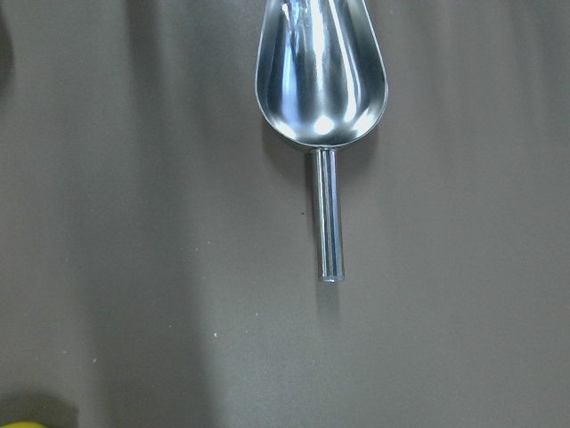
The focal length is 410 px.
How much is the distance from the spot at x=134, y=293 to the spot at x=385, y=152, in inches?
9.3
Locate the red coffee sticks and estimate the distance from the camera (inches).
No red coffee sticks in view
